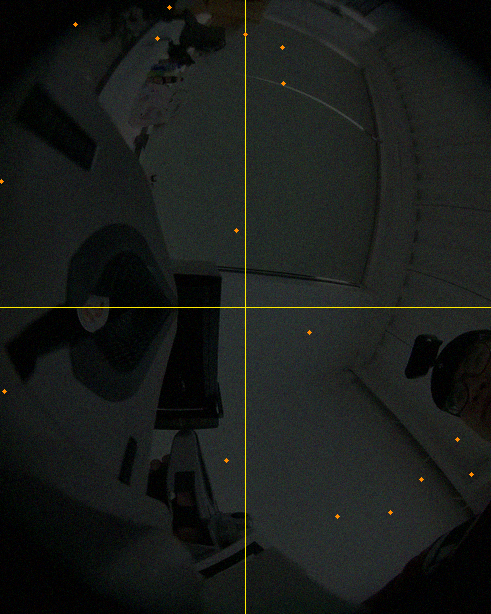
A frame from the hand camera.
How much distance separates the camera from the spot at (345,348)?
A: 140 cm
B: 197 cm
A: 140 cm
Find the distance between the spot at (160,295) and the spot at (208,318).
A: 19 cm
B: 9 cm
A: 19 cm
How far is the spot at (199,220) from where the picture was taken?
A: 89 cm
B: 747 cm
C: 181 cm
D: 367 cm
A: 89 cm
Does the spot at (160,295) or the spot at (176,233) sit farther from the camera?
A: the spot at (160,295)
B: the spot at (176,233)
B: the spot at (176,233)
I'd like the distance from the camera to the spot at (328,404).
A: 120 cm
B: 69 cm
A: 120 cm
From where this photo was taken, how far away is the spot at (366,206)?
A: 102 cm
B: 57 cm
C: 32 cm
A: 102 cm
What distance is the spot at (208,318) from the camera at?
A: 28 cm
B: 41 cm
A: 28 cm
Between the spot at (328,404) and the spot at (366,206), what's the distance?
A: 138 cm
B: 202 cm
B: 202 cm
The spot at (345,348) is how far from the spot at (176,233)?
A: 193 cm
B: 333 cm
A: 193 cm
